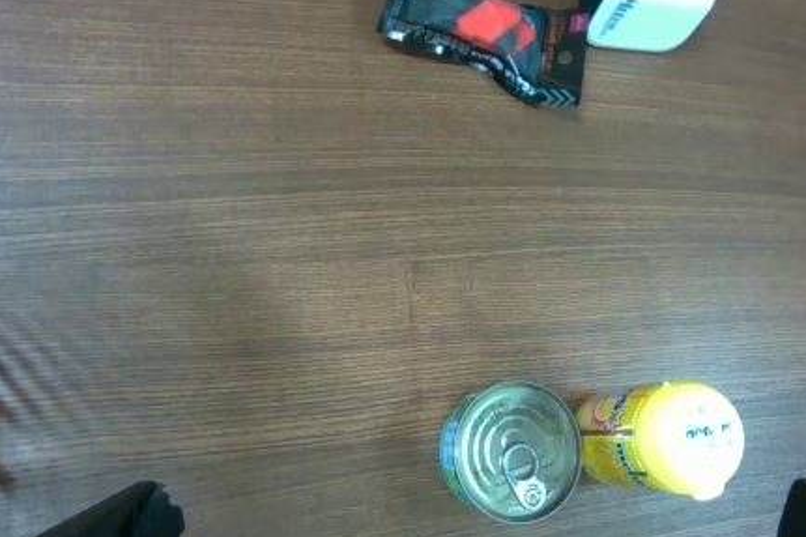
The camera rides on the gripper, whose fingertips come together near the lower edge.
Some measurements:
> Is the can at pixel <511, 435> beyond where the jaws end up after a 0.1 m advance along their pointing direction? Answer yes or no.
Yes.
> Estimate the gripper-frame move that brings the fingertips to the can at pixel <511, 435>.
Right by 0.018 m, down by 0.137 m, forward by 0.190 m.
